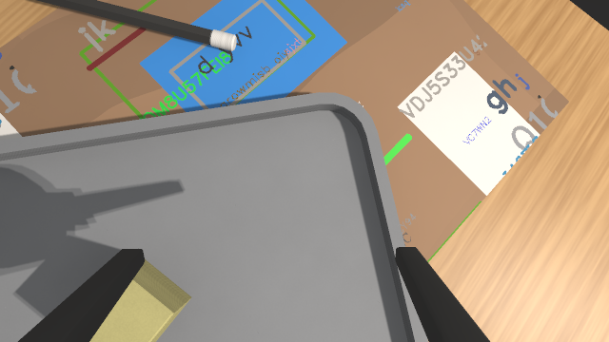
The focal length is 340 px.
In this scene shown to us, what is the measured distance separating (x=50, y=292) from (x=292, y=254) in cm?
12.5

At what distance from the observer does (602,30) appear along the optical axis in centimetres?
24.0

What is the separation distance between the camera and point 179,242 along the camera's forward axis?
18.2 centimetres

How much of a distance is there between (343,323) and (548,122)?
0.611 ft

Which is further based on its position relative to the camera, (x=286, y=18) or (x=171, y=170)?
(x=286, y=18)

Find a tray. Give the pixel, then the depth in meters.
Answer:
(215, 220), 0.186 meters

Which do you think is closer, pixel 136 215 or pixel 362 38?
pixel 136 215

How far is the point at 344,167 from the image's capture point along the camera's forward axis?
19.9cm

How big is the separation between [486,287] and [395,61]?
150 millimetres

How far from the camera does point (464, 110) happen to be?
21.7 centimetres

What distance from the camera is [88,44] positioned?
0.650 feet

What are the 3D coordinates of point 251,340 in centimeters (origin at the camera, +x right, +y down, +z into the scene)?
(-2.8, 9.0, 17.7)

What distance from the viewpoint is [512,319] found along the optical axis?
0.20 m

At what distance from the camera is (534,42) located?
0.23 m

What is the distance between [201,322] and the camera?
176mm

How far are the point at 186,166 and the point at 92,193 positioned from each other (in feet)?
0.17

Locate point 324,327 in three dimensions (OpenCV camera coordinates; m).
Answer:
(0.011, 0.085, 0.182)

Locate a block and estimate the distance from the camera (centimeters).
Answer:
(143, 309), 14.2 centimeters

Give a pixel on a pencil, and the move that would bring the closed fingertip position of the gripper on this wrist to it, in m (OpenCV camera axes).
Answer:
(150, 22), offset (-0.079, -0.112, 0.094)

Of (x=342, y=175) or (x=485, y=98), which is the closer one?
(x=342, y=175)
